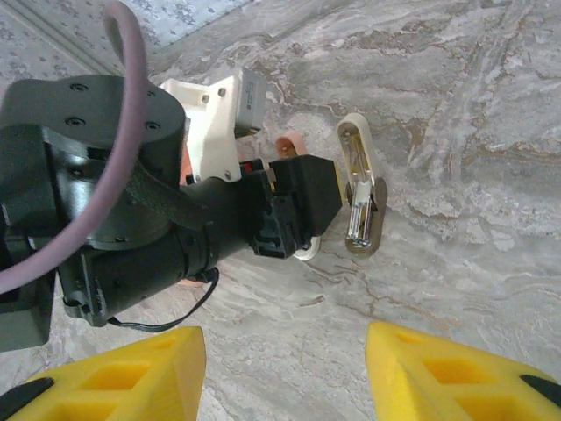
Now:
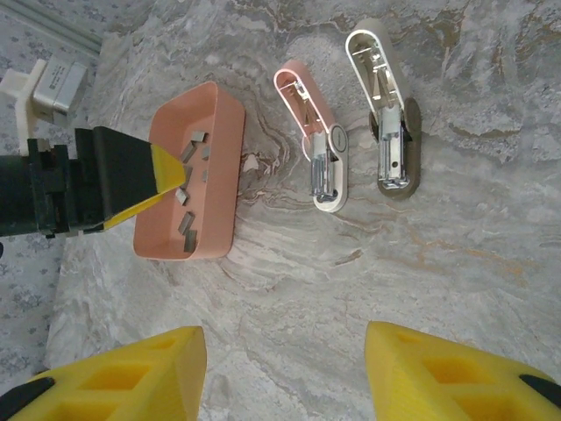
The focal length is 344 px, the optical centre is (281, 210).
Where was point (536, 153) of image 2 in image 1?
[467, 237]
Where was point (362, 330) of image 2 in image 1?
[314, 365]
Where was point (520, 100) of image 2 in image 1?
[460, 194]
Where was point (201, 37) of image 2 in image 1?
hidden
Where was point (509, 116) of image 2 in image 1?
[452, 205]
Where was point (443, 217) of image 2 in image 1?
[394, 277]
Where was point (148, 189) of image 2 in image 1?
moved
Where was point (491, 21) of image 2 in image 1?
[446, 133]
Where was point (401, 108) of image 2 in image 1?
[372, 184]
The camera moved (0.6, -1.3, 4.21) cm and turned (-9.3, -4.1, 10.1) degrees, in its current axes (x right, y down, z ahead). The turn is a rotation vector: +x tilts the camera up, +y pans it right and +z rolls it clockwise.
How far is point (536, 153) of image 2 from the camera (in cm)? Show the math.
Match in image 1: (467, 237)
Lens distortion: small
Corrected for the turn = (467, 237) rotated by (9.3, 4.1, -10.1) degrees = (499, 144)
Shift in x = 499 - 536 = -37 px
Pixels from centre = 499 - 281 = 218 px
Depth = (focal length * move right - pixels from centre * move ahead) / shift = (344 * 0.6 - 218 * 4.21) / (-37) = (206.4 - 917.78) / (-37) = -711.38 / (-37) = 19.2 cm
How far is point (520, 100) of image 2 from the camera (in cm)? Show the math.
Match in image 1: (460, 194)
Lens distortion: small
Corrected for the turn = (460, 194) rotated by (9.3, 4.1, -10.1) degrees = (487, 99)
Shift in x = 487 - 520 = -33 px
Pixels from centre = 487 - 281 = 206 px
Depth = (focal length * move right - pixels from centre * move ahead) / shift = (344 * 0.6 - 206 * 4.21) / (-33) = (206.4 - 867.26) / (-33) = -660.86 / (-33) = 20.0 cm
